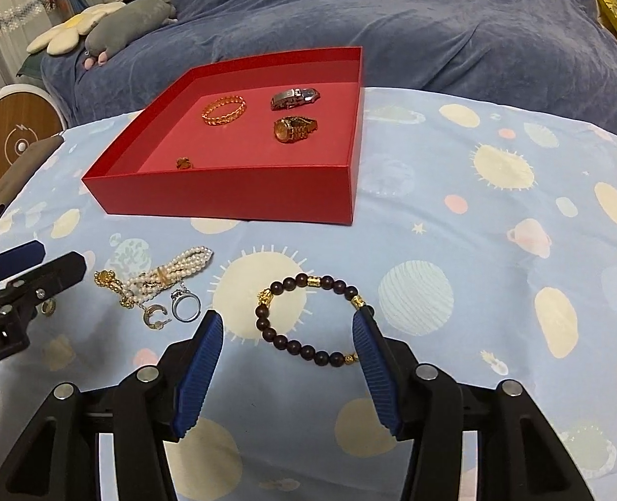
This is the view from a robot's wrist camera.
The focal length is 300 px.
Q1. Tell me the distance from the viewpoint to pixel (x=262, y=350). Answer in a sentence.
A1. Judging by eye, pixel (x=262, y=350) is 0.162 m from the camera.

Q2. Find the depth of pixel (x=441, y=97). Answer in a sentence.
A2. Pixel (x=441, y=97) is at a depth of 0.298 m.

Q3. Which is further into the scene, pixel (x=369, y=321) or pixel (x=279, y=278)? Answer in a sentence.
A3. Comparing pixel (x=369, y=321) with pixel (x=279, y=278), the object at greater depth is pixel (x=279, y=278).

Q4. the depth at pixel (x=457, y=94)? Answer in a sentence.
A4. From the viewpoint of this photo, pixel (x=457, y=94) is 0.615 m away.

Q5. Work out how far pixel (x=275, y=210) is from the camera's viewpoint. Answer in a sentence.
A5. The distance between the lens and pixel (x=275, y=210) is 0.204 m.

